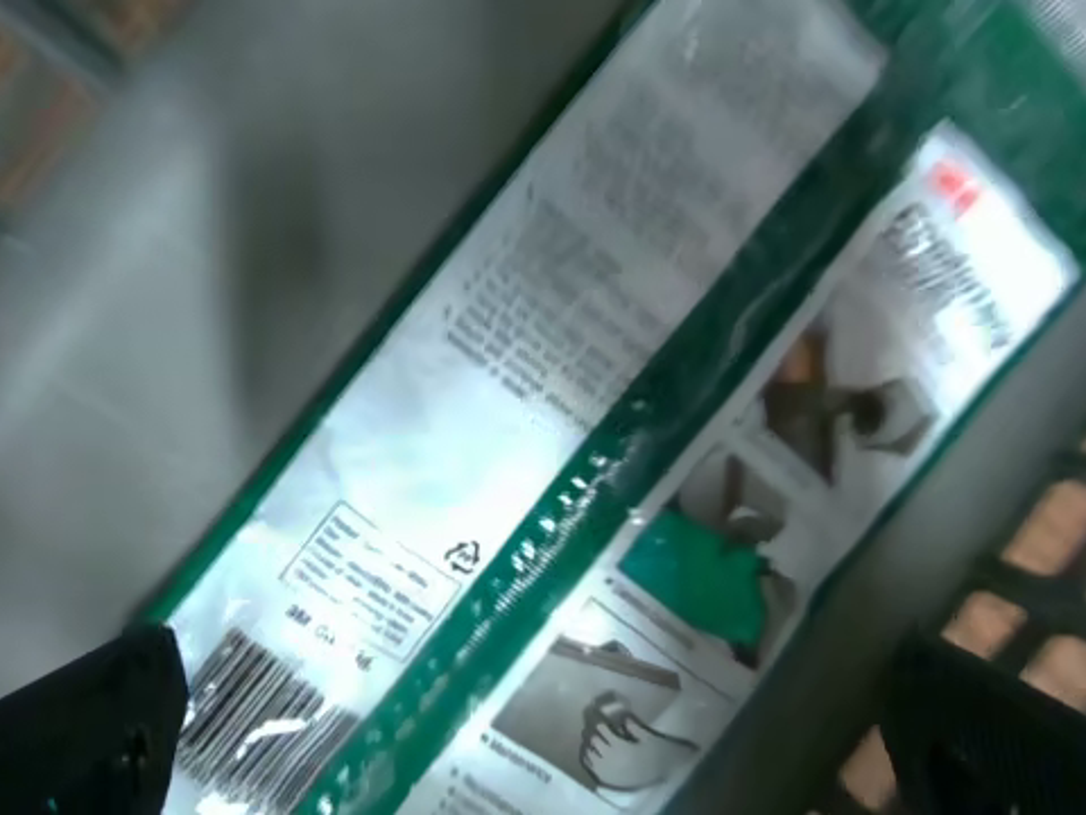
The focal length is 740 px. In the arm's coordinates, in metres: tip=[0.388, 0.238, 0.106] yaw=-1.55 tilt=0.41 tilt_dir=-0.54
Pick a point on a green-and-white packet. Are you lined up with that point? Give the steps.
Green-and-white packet: at (614, 453)
Going straight down, the gripper lands at: (445, 515)
Error right in the image ≈ 0.040 m
Error up in the image ≈ 0.014 m
Image right, in the arm's axes = (cos(yaw), sin(yaw)) = (cos(-1.55), sin(-1.55)) = (0.021, -1.000)
Image up, in the arm's axes = (-sin(yaw), cos(yaw)) = (1.000, 0.021)
Move = error right × image right + error up × image up = 0.040 × (0.021, -1.000) + 0.014 × (1.000, 0.021) = (0.015, -0.040) m
Target = tip + move = (0.388, 0.238) + (0.015, -0.040) = (0.403, 0.198) m
Distance to move = √(0.015² + (-0.040)²) = 0.043 m
Lined up (within 0.02 m)? 0.043 ≥ 0.02, so no
